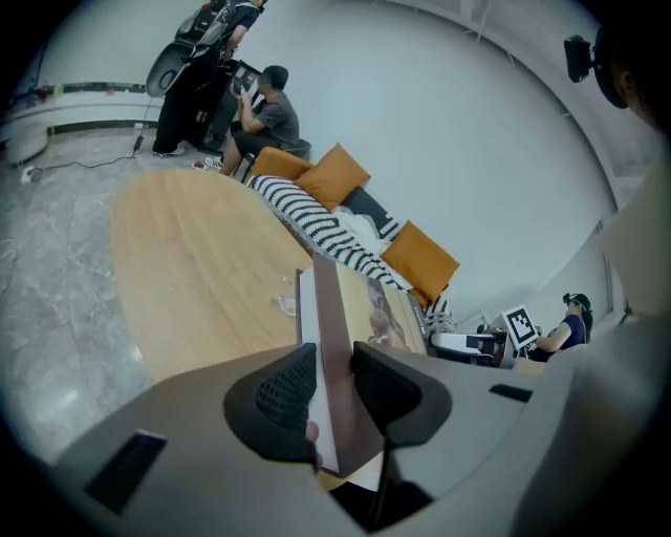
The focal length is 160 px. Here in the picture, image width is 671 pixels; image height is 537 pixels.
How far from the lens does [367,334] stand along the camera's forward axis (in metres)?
0.128

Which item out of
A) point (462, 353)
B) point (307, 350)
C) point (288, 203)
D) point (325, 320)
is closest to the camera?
point (307, 350)

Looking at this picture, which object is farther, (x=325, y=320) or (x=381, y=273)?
(x=381, y=273)

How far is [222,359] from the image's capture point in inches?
8.48

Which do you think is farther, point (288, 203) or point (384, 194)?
point (384, 194)

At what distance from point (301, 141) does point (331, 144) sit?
0.308 metres

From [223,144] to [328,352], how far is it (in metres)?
2.729

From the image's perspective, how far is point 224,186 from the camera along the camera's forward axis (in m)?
0.500

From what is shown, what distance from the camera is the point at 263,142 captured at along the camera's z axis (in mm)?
973

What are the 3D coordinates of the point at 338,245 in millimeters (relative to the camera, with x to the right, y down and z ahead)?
(21, -117, 917)

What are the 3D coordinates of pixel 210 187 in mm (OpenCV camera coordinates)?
(-441, -280, 445)

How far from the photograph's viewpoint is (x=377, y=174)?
125.1 centimetres

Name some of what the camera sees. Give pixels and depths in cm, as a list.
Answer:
- book (351, 314): 12.7 cm

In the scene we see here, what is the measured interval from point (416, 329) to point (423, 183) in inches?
53.23

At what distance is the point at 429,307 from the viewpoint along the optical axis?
107.6 centimetres

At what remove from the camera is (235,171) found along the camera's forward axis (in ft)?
4.709

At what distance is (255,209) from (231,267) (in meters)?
0.298

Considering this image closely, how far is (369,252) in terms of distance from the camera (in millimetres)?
1110
